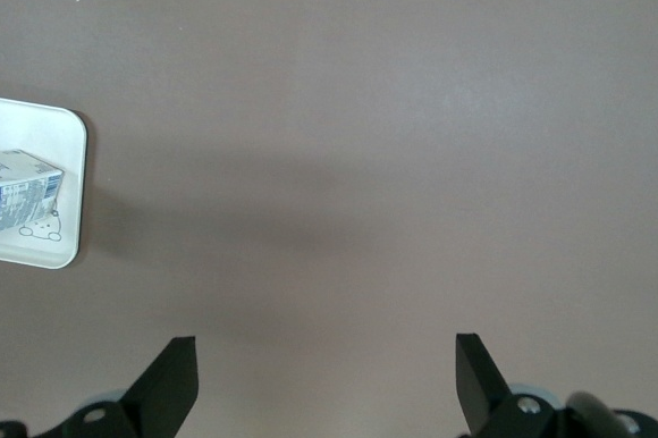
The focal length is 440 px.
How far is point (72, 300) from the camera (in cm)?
61.5
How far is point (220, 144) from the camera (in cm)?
57.4
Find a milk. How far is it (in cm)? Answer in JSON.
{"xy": [18, 198], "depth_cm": 52.2}
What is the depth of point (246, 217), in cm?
58.4
